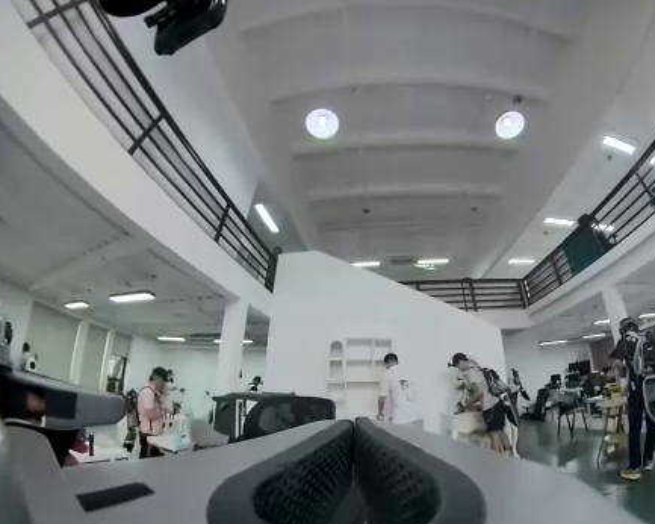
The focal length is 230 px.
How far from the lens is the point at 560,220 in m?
4.14

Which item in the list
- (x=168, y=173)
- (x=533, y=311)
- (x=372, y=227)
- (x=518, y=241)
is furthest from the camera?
(x=372, y=227)

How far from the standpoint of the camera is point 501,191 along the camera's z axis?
218.80 inches

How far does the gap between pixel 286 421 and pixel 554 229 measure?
7200 millimetres

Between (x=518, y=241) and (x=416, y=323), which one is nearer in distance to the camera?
(x=416, y=323)

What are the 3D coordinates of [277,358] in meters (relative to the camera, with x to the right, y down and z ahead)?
(-0.927, 1.686, 3.841)

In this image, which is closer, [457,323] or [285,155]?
[457,323]

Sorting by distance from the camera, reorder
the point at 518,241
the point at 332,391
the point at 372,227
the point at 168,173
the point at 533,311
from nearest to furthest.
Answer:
the point at 168,173, the point at 332,391, the point at 533,311, the point at 518,241, the point at 372,227

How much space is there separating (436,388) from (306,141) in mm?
5969

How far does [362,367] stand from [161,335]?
494.0 cm

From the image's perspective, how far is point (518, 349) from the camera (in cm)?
419.2

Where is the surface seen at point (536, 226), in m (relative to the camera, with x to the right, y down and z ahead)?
(5.197, -1.154, 4.513)

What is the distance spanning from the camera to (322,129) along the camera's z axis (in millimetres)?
4183

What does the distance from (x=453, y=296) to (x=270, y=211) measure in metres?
5.19

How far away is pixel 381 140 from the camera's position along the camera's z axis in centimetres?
534.0

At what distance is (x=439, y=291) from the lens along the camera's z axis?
5516mm

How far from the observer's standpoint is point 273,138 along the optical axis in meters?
5.07

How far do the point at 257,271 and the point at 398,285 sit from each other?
276.9cm

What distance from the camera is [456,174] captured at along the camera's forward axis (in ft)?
18.44

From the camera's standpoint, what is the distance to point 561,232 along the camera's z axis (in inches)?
165.80

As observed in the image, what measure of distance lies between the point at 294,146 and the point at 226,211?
9.665 feet

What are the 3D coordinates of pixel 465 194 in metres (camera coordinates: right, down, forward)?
(3.829, -2.058, 5.871)

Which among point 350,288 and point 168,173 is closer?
point 168,173
